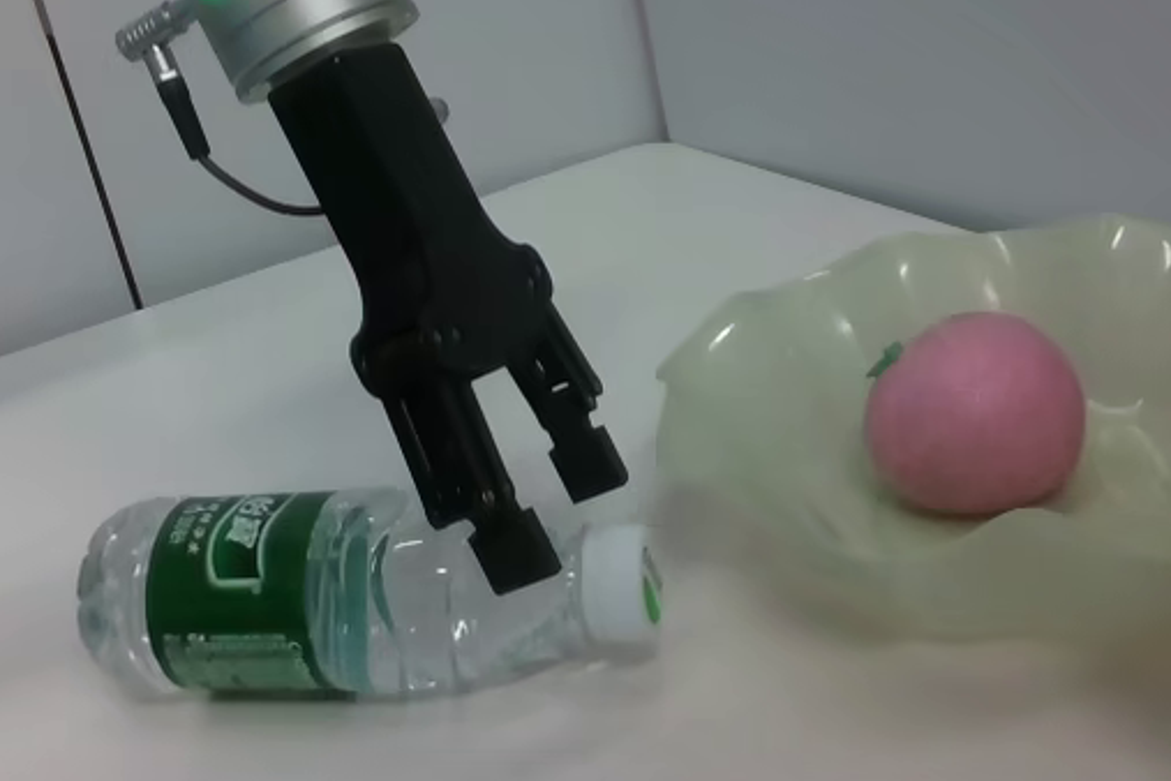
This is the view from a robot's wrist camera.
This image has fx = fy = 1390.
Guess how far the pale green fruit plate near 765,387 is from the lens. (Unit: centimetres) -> about 49.2 centimetres
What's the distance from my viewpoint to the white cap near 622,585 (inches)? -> about 15.9 inches
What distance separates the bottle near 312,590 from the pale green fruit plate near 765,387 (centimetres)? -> about 18.2 centimetres
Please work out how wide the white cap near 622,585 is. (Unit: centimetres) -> about 2.3 centimetres
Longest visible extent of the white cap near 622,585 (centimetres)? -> about 3.4 centimetres
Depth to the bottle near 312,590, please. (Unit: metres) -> about 0.401 metres
